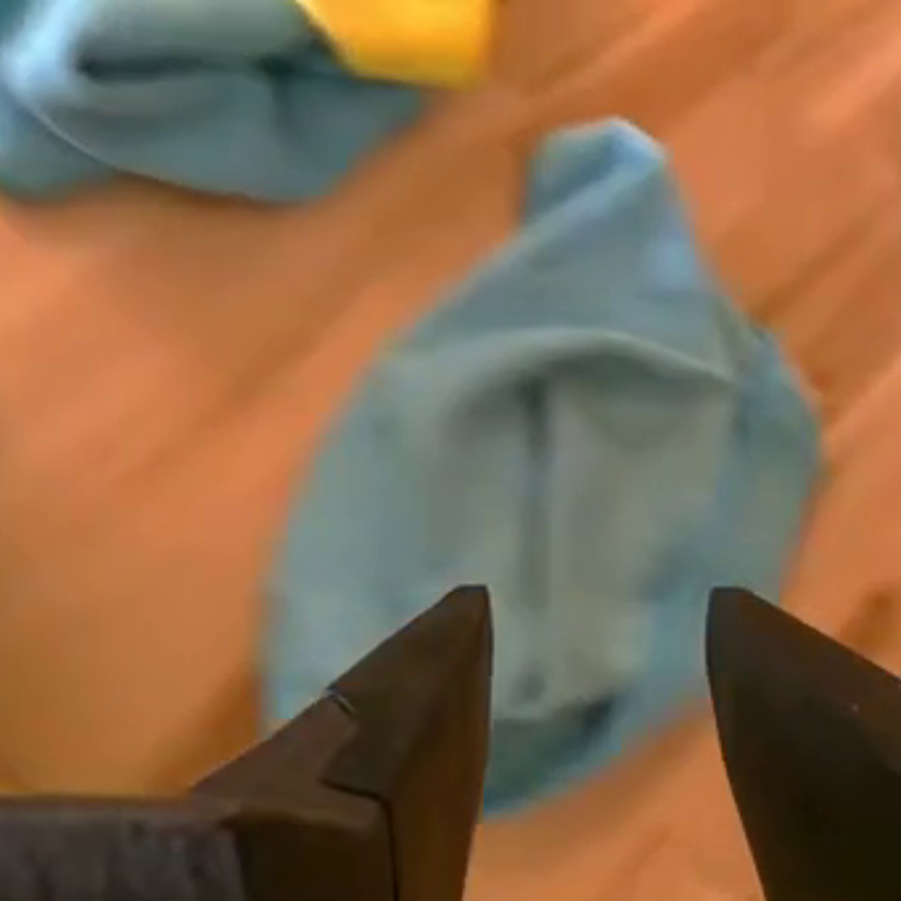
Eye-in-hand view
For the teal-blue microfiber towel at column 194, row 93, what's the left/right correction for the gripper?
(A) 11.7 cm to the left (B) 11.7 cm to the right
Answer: (A) 11.7 cm to the left
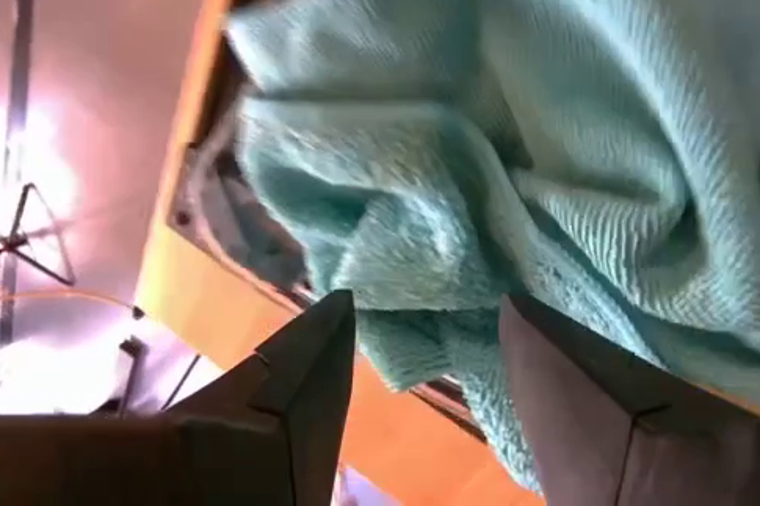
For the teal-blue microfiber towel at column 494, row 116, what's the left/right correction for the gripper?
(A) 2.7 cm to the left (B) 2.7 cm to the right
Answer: (B) 2.7 cm to the right
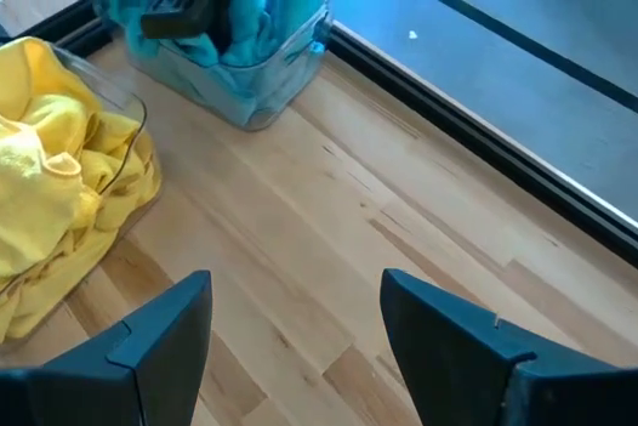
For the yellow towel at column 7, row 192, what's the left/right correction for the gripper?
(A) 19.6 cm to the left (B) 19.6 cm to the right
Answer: (A) 19.6 cm to the left
